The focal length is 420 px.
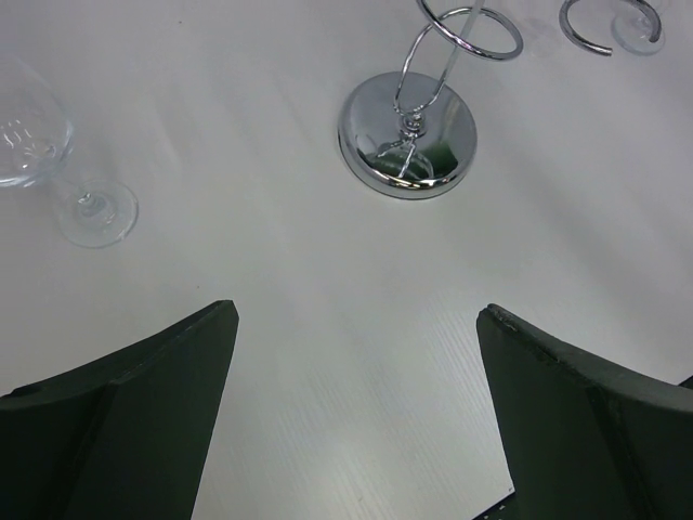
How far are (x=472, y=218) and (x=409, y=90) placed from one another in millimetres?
154

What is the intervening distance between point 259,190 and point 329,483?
0.273 metres

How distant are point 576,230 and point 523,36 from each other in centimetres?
25.8

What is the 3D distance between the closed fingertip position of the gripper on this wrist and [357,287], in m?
0.249

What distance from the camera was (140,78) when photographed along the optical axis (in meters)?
0.444

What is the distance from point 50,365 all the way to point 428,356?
1.063ft

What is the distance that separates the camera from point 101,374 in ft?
0.277

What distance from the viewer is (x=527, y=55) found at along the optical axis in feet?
1.667

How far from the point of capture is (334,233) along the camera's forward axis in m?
0.413

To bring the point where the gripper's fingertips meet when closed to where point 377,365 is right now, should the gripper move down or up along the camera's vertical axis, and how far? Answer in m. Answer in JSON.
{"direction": "down", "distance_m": 0.075}

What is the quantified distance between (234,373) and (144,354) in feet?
0.930

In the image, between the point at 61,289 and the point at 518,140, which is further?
the point at 518,140

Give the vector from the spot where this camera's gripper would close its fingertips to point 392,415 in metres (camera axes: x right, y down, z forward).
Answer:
(0.034, 0.115, 0.217)

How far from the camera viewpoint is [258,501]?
0.336 meters

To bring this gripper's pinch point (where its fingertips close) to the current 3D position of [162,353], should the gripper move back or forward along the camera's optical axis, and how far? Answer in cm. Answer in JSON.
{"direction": "back", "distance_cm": 5.2}

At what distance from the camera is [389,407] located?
36.8 cm

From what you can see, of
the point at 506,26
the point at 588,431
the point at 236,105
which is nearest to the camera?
the point at 588,431

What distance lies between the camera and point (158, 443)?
0.309ft

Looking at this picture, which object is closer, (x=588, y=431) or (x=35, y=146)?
(x=588, y=431)

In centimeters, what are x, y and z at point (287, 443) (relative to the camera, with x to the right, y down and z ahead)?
(-5.4, 15.2, 35.1)

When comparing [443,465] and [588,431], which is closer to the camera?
[588,431]

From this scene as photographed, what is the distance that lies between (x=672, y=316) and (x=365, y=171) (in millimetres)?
343

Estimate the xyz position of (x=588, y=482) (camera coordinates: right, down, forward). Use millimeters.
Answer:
(44, 41, 78)

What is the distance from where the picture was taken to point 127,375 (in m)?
0.084

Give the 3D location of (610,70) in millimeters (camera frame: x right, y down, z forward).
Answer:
(317, -233, 514)

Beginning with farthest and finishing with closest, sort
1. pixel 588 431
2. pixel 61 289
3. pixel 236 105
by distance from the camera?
pixel 236 105 > pixel 61 289 > pixel 588 431

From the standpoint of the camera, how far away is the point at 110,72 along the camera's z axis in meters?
0.443
